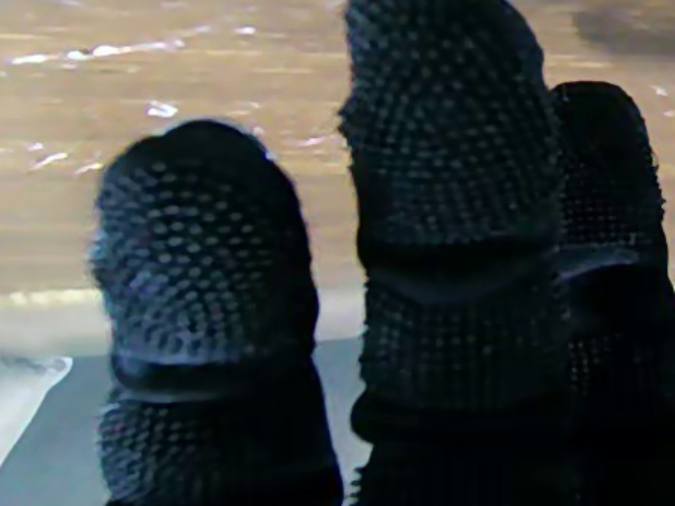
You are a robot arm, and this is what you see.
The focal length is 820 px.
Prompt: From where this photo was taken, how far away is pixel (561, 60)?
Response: about 12.9 centimeters

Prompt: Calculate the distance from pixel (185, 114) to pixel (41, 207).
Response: about 11.7 centimeters

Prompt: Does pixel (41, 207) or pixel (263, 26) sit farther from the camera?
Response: pixel (41, 207)

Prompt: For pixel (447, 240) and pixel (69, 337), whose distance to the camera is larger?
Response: pixel (69, 337)

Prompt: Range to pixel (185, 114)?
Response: about 17.1 centimeters

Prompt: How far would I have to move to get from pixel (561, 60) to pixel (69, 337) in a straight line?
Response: about 42.4 centimeters

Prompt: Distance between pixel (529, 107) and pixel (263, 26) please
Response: about 6.3 centimeters

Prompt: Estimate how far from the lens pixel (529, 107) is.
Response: about 7.3 centimeters

